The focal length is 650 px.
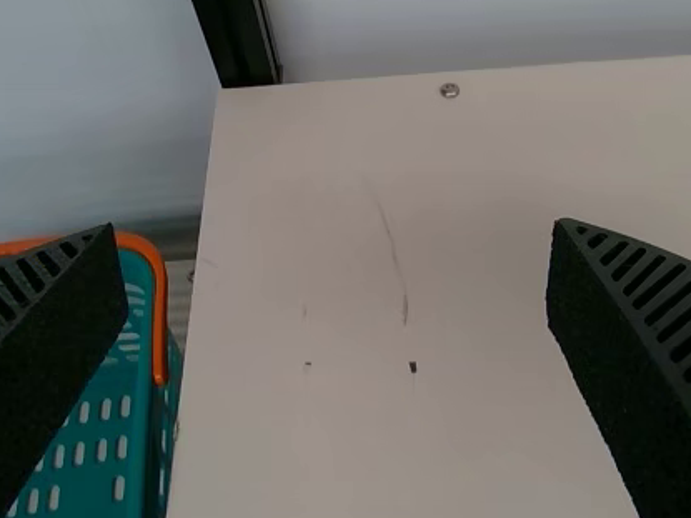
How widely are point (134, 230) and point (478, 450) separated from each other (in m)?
0.49

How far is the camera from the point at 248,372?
1.202ft

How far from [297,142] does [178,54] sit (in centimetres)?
13.9

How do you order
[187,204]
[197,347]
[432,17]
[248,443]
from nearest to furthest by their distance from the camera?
[248,443] → [197,347] → [432,17] → [187,204]

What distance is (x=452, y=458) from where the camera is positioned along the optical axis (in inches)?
13.08

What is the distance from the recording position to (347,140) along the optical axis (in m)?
0.44

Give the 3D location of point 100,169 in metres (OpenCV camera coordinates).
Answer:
(-0.231, -0.086, 0.622)

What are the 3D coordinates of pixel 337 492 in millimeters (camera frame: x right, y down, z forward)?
(-4, 116, 330)

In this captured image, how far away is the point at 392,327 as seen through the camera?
1.219 ft

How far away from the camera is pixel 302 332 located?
0.38m

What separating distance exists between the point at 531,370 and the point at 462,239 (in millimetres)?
90

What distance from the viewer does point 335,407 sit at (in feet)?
1.15

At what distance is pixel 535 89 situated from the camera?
45.0 centimetres

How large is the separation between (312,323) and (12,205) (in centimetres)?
43.7

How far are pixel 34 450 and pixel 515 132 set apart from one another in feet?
1.27

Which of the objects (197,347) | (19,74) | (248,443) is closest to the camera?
(248,443)

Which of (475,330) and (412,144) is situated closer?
(475,330)

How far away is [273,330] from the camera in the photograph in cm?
37.8

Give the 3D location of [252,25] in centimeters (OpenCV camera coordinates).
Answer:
(-6.2, -15.7, 43.3)

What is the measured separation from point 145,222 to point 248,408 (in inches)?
15.50

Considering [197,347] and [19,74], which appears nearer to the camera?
[197,347]

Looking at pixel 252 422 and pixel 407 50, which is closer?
pixel 252 422

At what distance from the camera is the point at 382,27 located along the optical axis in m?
0.49
